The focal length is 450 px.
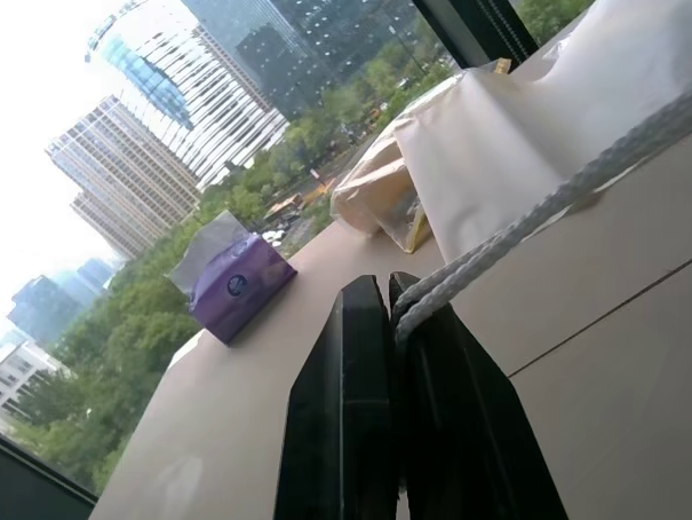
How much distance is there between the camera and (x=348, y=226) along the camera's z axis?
1.560ft

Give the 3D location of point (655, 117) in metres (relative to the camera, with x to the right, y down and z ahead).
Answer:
(0.047, -0.021, 0.068)

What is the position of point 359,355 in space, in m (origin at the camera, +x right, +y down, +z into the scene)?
(0.002, 0.013, 0.064)

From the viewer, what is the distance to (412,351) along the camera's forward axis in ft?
0.219

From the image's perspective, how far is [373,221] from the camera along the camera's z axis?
1.410 ft

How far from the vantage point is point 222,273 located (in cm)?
55.2

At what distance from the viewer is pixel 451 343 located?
0.066 m

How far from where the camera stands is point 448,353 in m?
0.065

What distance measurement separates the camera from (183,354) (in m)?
0.759

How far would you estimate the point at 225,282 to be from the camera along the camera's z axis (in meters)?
0.555

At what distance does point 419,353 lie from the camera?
0.065m

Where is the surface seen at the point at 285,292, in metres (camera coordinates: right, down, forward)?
(-0.075, 0.041, 0.562)
